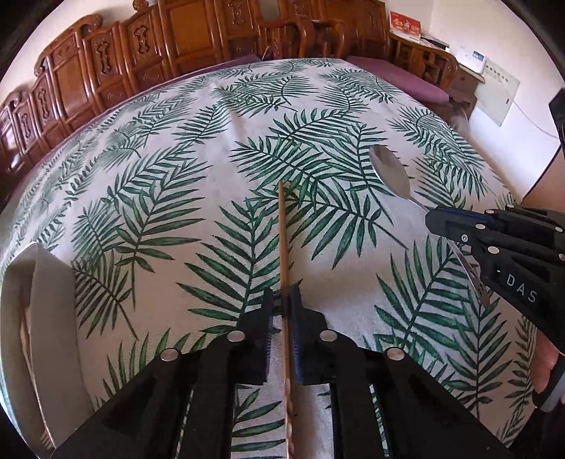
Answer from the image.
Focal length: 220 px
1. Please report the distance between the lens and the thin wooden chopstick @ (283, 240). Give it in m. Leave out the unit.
0.146
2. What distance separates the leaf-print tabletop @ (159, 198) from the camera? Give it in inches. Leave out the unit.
6.8
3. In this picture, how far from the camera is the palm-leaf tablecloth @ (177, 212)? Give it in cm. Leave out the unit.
16.4
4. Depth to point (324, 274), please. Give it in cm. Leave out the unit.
13.5
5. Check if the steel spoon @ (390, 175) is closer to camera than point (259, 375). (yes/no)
No
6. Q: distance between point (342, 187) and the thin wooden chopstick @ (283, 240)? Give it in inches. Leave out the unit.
2.8
